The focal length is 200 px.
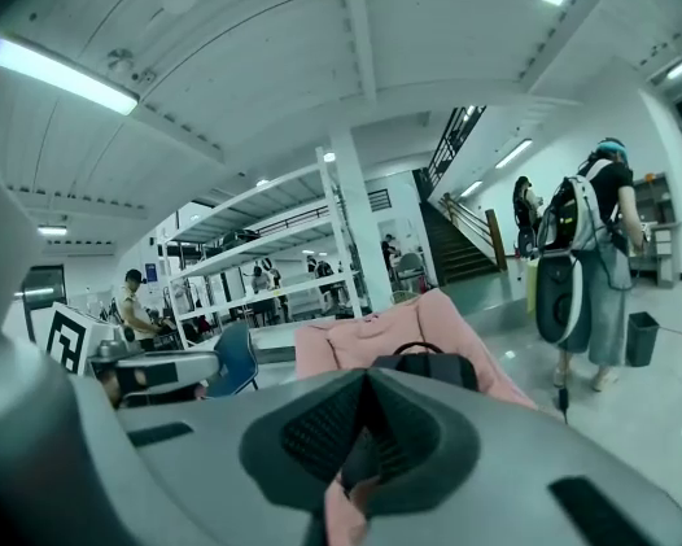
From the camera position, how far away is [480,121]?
2.264 meters

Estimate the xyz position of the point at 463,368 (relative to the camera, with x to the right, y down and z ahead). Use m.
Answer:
(0.307, 0.250, 0.414)

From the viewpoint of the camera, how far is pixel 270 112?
68.52 inches

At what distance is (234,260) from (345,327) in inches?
60.71

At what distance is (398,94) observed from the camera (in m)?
1.632

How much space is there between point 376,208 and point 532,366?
7.029 meters

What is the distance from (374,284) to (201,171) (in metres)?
2.737

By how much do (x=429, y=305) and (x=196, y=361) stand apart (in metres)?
0.764

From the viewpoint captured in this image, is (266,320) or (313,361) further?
(266,320)

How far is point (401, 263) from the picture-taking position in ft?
10.076

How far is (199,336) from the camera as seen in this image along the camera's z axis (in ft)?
15.370

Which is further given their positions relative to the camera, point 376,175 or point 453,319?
point 376,175

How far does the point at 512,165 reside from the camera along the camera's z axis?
9.679 feet

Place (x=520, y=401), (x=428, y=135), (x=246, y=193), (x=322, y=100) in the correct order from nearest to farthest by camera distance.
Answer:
(x=520, y=401) → (x=246, y=193) → (x=322, y=100) → (x=428, y=135)

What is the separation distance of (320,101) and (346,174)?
0.946m

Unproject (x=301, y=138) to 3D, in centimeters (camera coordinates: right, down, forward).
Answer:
(-47.6, -150.2, 194.1)

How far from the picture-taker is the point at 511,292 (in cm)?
185.6

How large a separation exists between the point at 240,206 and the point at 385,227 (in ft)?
19.513

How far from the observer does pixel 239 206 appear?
1.668 meters

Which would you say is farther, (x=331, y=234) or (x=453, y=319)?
(x=331, y=234)

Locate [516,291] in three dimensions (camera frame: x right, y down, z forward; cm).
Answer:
(213.3, 23.5, 183.9)

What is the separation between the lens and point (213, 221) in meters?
1.773

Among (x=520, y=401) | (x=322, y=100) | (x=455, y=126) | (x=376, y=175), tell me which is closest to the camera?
(x=520, y=401)
